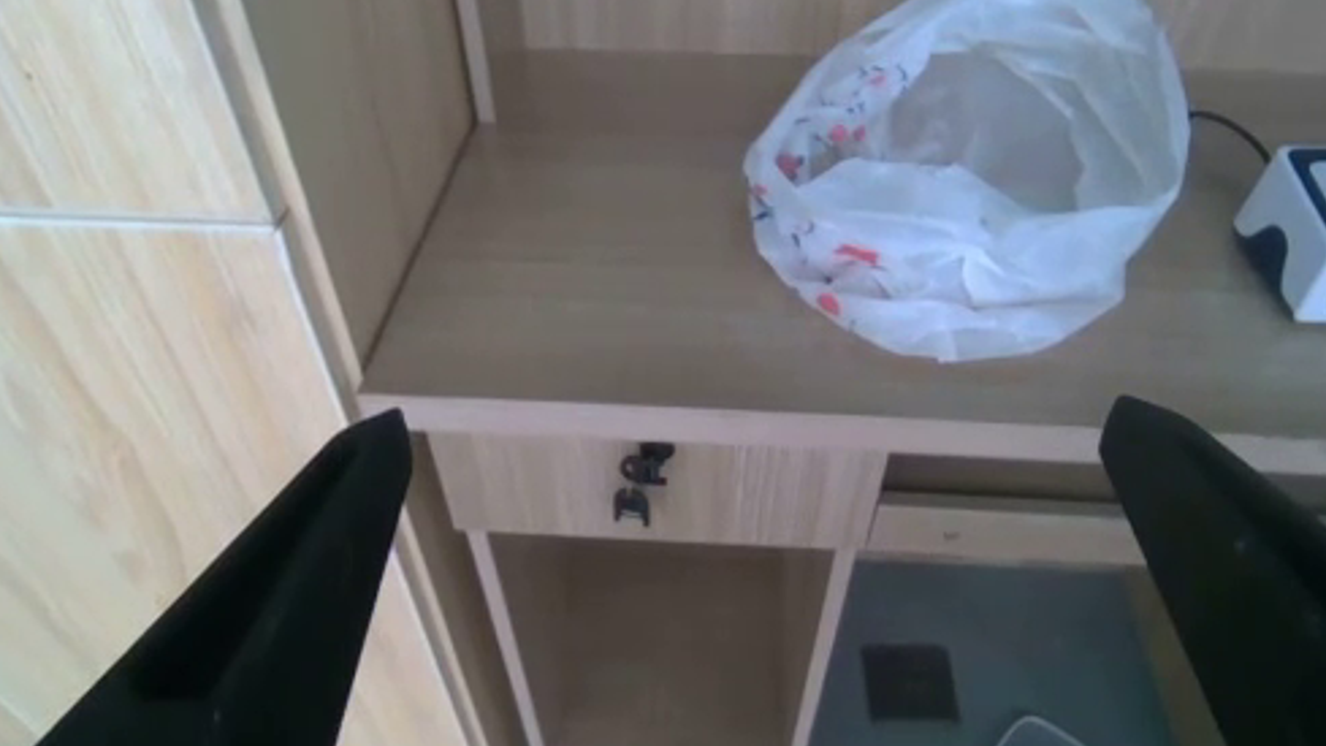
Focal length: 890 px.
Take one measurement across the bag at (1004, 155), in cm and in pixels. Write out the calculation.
Actual size ~ 28.1 cm
Edges: (801, 292), (1166, 48)
Apparent size = sqrt((1166 - 801)**2 + (292 - 48)**2) = 439 px
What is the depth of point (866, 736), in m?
1.07
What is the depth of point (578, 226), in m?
0.61
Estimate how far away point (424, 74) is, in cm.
58.4
